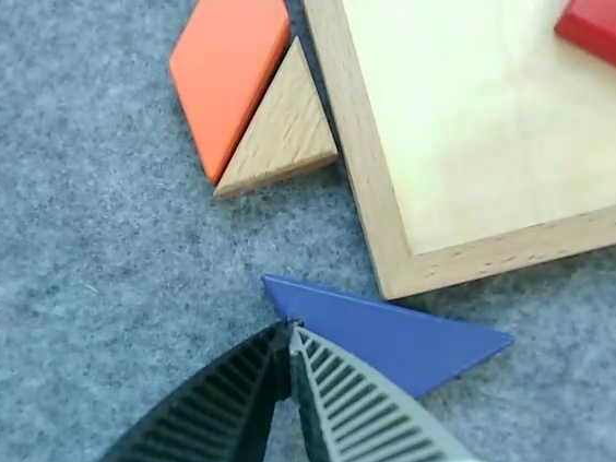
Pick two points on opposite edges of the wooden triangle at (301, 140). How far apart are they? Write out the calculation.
Physical span ≈ 2.5 cm
Edge pixels: (253, 115), (336, 158)
Apparent span = sqrt((336 - 253)^2 + (158 - 115)^2) = 93 px
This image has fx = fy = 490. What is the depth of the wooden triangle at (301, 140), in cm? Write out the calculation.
Distance from the camera = focal length * physical span / apparent span = 490 * 2.5 / 93 = 13.2 cm
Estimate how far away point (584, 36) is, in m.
0.127
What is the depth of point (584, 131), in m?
0.130
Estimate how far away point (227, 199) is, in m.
0.136
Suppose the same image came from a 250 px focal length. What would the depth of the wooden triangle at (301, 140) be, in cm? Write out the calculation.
Distance from the camera = focal length * physical span / apparent span = 250 * 2.5 / 93 = 6.7 cm
